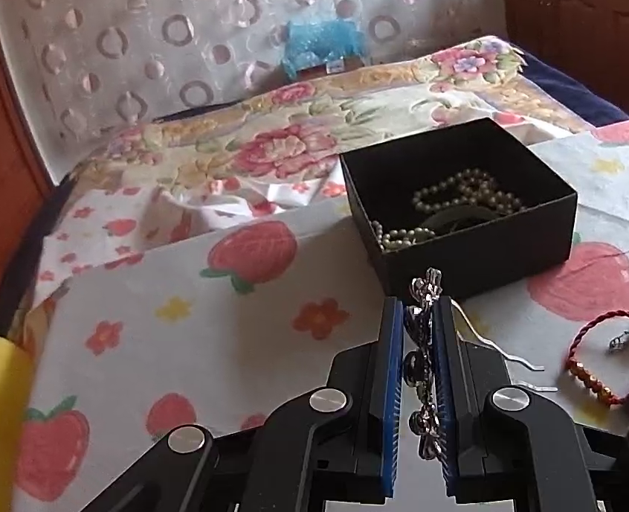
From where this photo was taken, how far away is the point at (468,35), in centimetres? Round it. 196 centimetres from the camera.
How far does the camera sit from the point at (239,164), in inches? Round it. About 44 inches.
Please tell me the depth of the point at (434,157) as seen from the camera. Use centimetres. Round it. I'd estimate 35 centimetres.
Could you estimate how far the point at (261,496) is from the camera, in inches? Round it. About 2 inches from the camera.
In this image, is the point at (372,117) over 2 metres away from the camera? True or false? false
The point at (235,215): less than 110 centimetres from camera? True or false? true
